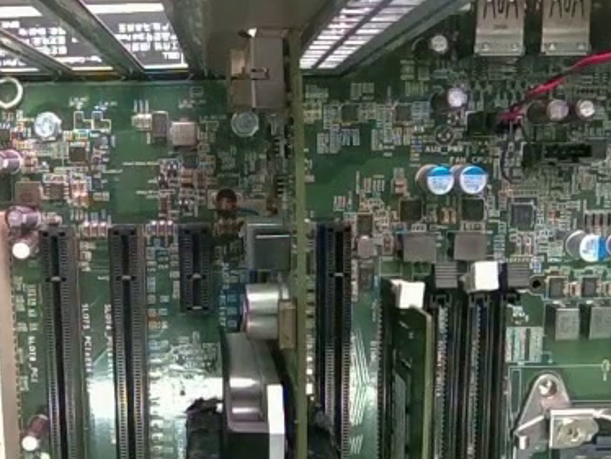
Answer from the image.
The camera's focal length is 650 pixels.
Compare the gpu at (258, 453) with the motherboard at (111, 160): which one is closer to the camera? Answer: gpu
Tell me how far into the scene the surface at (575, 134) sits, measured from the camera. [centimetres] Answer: 20.1
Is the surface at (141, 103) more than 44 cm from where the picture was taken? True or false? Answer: False.
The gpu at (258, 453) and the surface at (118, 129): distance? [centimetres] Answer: 10.6
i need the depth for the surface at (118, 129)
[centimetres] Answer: 18.5
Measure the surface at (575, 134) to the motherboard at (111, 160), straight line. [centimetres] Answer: 13.8
